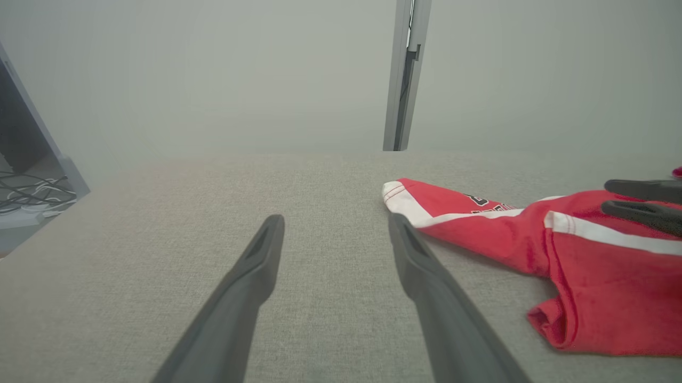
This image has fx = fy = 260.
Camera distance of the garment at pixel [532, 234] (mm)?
~217 millimetres

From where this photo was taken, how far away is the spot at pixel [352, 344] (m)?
~0.176 metres

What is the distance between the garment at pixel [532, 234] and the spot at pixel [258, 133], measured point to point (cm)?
~66.6 centimetres

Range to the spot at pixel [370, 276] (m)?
~0.218 metres

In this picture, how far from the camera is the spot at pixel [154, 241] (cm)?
~25.6 centimetres

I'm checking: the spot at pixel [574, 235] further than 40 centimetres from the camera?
No

